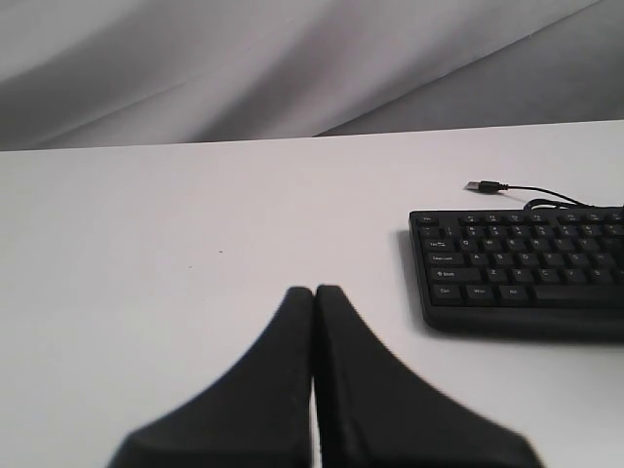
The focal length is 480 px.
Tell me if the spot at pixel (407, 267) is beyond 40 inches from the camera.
no
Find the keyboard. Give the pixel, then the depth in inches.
(527, 274), 14.3 inches
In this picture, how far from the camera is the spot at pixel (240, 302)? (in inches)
15.7
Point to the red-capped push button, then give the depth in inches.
not in frame
